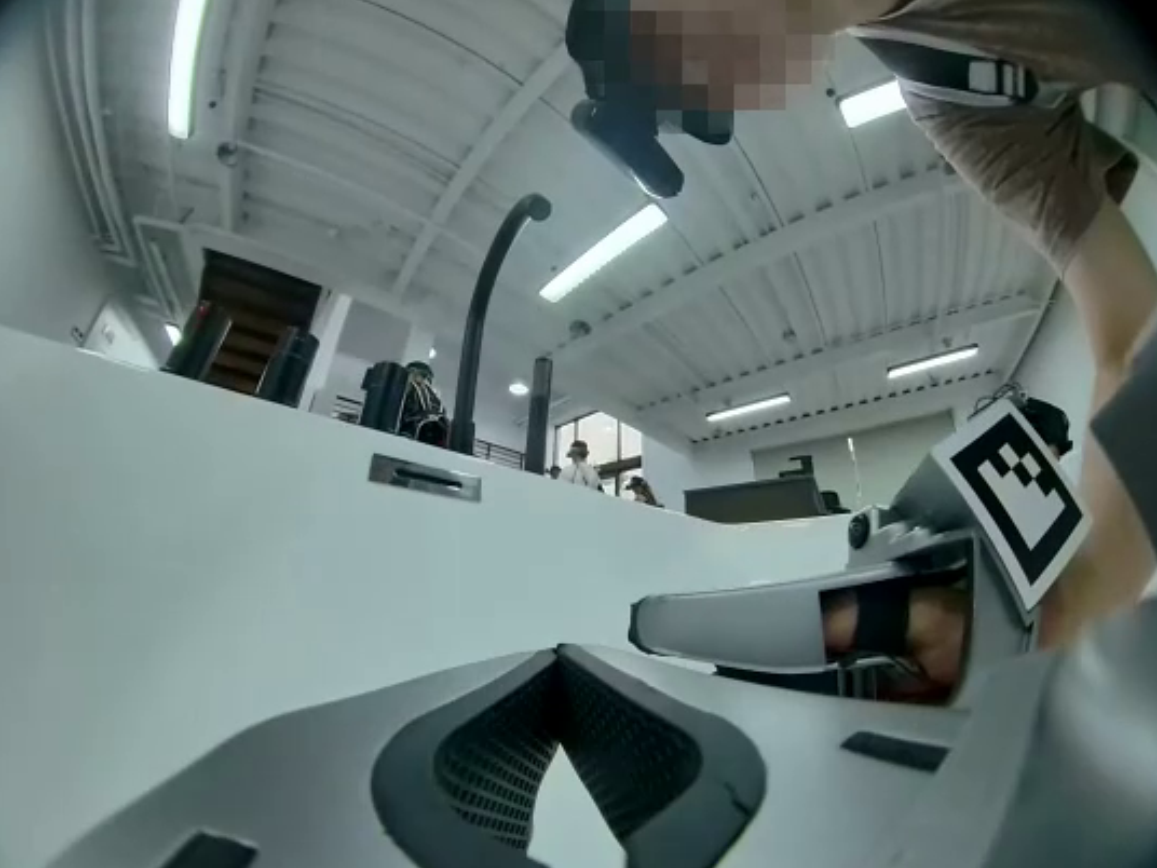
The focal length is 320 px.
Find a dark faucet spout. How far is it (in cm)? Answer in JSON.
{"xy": [480, 307], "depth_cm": 40.0}
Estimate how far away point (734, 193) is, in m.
1.665
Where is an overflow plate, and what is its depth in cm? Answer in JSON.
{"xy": [422, 480], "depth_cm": 29.3}
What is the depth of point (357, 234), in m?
2.093
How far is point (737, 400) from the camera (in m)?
4.135
